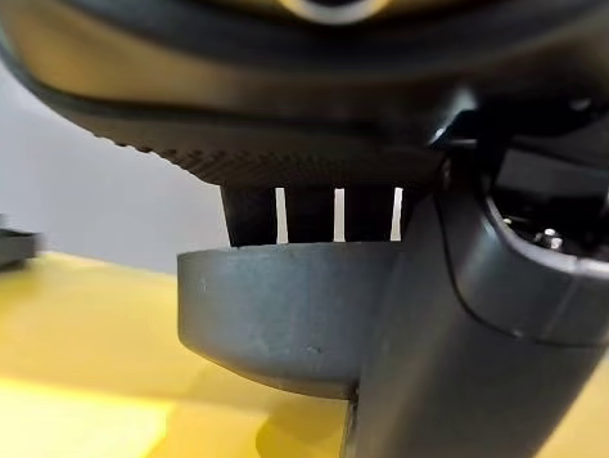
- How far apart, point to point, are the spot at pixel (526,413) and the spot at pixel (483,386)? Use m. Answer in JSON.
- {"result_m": 0.010}
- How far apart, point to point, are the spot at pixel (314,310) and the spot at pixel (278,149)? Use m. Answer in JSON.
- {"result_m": 0.044}
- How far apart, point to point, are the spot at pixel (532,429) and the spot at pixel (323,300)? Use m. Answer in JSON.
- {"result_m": 0.053}
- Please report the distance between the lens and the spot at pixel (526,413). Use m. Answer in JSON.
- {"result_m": 0.067}
